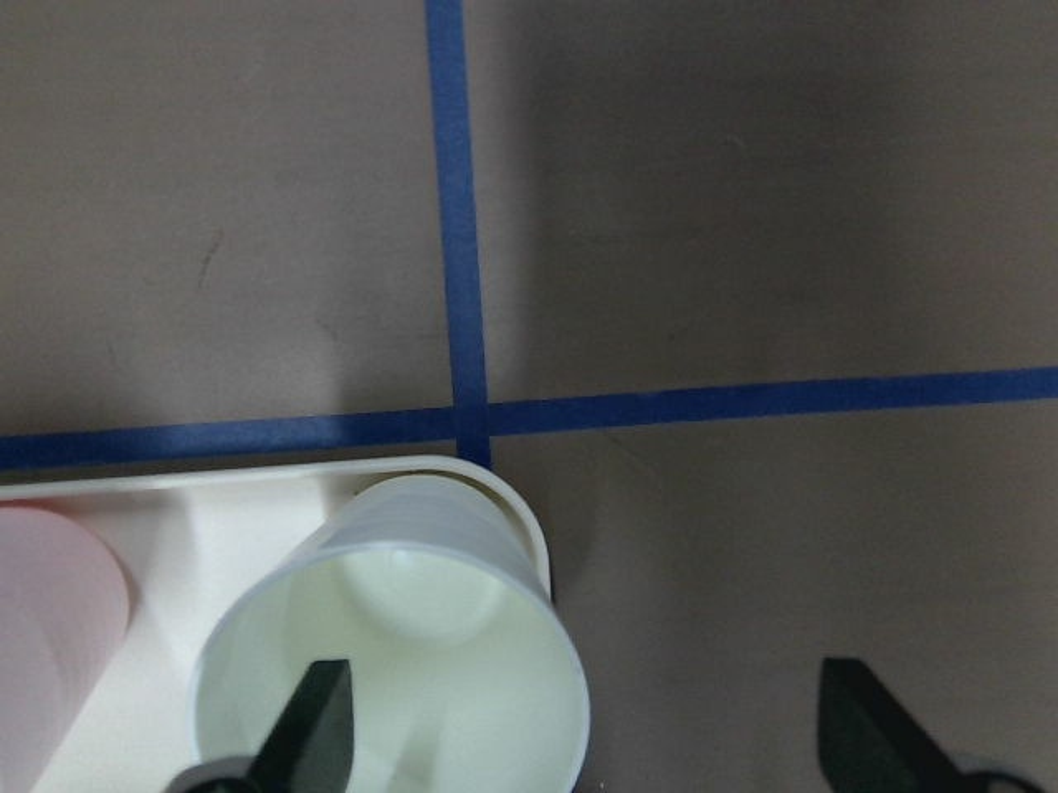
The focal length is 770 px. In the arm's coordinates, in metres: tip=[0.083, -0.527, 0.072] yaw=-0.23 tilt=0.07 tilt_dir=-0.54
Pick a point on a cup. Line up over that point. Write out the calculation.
Cup: pixel (417, 585)
Going straight down, the gripper lands at: (592, 674)
Offset right in the image ≈ -0.044 m
Offset up in the image ≈ -0.007 m (measured in the arm's xy plane; from this camera angle, the point appears above the landing spot)
Image right, in the arm's axes = (cos(yaw), sin(yaw)) = (cos(-0.23), sin(-0.23)) = (0.974, -0.228)
Image up, in the arm's axes = (-sin(yaw), cos(yaw)) = (0.228, 0.974)
Move = offset right × image right + offset up × image up = -0.044 × (0.974, -0.228) + (-0.007) × (0.228, 0.974) = (-0.044, 0.003) m
Target = tip + move = (0.083, -0.527) + (-0.044, 0.003) = (0.039, -0.524) m
Distance to move = √((-0.044)² + 0.003²) = 0.044 m
Already lined up (within 0.02 m)? 0.044 ≥ 0.02, so no
